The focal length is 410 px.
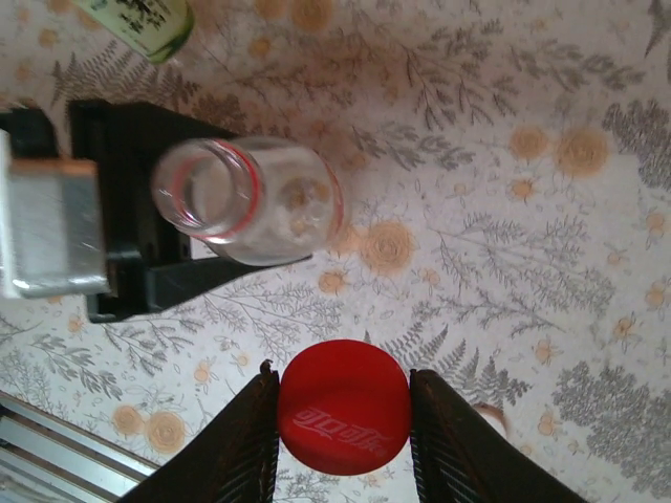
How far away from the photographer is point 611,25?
322 millimetres

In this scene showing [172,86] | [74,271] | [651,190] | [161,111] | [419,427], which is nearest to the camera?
[419,427]

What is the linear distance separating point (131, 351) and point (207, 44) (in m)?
0.29

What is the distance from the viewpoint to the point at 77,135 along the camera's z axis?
17.7 centimetres

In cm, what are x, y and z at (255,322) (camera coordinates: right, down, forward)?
(-7.3, 5.9, 36.3)

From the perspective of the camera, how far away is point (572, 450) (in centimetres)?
32.2

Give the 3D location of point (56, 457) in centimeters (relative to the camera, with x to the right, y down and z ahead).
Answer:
(-27.1, 19.5, 38.9)

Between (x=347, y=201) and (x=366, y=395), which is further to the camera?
(x=347, y=201)

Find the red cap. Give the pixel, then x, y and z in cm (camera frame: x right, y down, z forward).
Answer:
(345,414), at (0.2, 3.3, 8.5)

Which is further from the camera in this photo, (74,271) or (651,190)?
(651,190)

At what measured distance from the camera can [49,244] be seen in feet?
0.39

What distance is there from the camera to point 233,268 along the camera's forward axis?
0.642 feet

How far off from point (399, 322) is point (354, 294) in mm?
44

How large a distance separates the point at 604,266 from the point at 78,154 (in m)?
0.36

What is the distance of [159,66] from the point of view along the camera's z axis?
380mm

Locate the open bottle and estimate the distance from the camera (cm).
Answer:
(246,200), 12.1 cm

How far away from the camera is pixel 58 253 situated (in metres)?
0.12

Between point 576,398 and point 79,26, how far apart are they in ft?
1.84

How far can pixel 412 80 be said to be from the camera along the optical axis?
34.5cm
